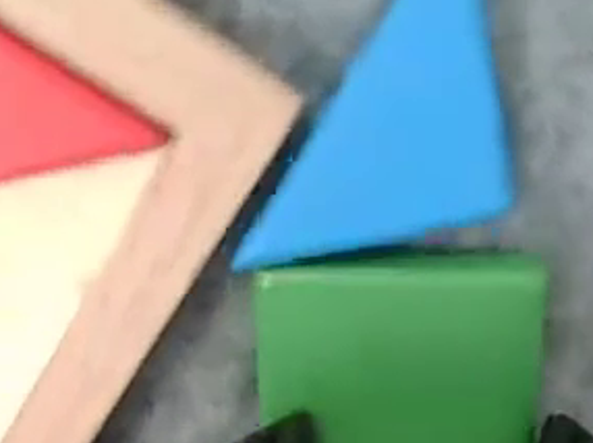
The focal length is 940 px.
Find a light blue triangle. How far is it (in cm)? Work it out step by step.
Location: (411, 139)
Edge pixels: (340, 80), (513, 184)
Size in the image = sqrt((513 - 340)**2 + (184 - 80)**2) = 202 px
True size ~ 2.4 cm
Depth = focal length * true size / size in the image = 940 * 2.4 / 202 = 11.2 cm
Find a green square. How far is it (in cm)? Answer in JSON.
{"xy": [411, 367], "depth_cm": 11.9}
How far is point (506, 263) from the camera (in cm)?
11.7
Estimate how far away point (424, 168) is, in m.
0.111
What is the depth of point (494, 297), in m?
0.115
